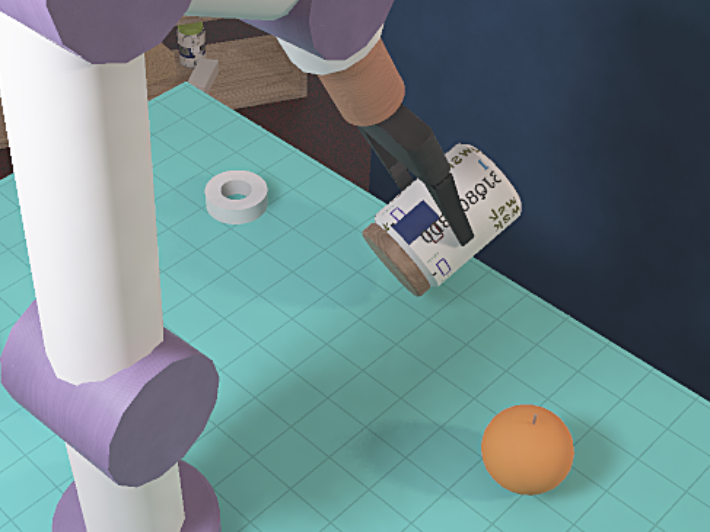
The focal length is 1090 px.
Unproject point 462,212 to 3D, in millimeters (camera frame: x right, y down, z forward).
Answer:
(89, -45, 912)

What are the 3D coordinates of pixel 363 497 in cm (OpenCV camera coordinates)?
(0.7, 18.4, 86.5)

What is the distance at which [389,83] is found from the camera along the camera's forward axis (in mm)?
809

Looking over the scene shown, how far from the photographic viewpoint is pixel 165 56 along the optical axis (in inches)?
106.02

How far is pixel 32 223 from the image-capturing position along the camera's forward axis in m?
0.573

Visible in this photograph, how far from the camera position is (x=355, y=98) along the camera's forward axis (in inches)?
31.60

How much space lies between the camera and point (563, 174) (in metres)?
1.436

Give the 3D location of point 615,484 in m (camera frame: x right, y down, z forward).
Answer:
(0.208, 0.175, 0.885)

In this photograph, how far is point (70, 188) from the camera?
546mm

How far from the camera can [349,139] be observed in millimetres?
2589

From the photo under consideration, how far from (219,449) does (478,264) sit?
0.327 meters

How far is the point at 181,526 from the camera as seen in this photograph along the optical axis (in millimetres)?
797

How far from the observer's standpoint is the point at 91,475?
0.710 m
